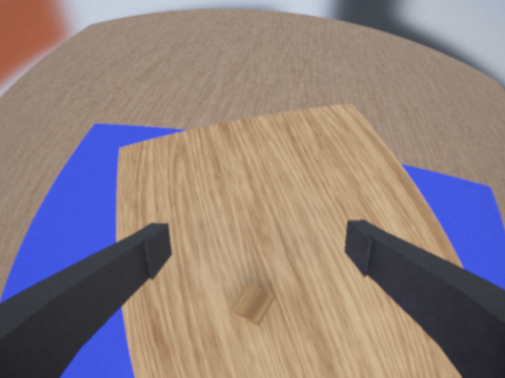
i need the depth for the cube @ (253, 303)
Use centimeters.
About 20.9 centimeters.

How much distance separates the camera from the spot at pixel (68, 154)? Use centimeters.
About 151.2 centimeters from the camera.

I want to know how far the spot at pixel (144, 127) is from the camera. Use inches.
It's roughly 15.3 inches from the lens.

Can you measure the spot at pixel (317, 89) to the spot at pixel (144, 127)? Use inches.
Close to 74.1 inches.

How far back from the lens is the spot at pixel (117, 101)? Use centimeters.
The spot at pixel (117, 101) sits about 186.8 centimeters away.

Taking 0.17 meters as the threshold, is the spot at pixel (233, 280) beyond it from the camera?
Yes.

